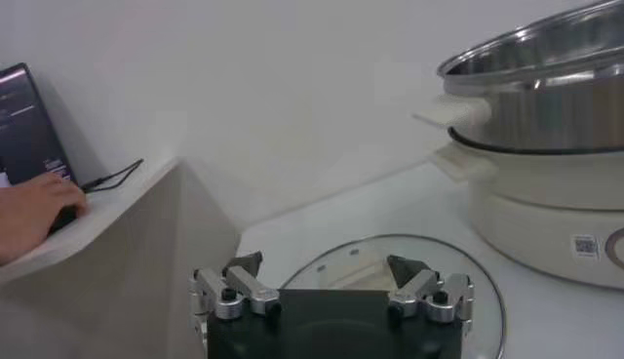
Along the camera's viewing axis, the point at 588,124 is 23.4 cm out.
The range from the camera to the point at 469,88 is 30.1 cm.
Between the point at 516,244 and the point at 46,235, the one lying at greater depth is the point at 46,235.
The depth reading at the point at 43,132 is 60.2 cm.
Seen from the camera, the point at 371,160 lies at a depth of 67.5 cm.
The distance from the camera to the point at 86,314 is 78.9 cm.
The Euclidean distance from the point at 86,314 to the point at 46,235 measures 52.6 cm.
